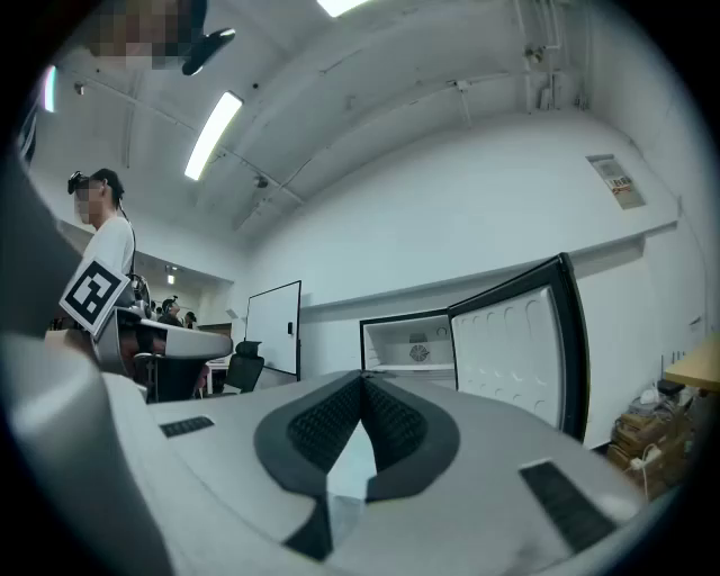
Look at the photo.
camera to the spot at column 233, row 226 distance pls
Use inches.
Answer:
Approx. 110.6in
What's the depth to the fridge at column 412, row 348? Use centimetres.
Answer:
Approx. 81.5cm
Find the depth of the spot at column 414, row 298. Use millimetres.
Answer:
Approx. 1245mm
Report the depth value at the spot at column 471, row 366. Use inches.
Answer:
Approx. 16.0in
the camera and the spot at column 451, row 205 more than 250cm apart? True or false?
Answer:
False
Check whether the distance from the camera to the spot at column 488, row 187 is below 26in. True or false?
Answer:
False
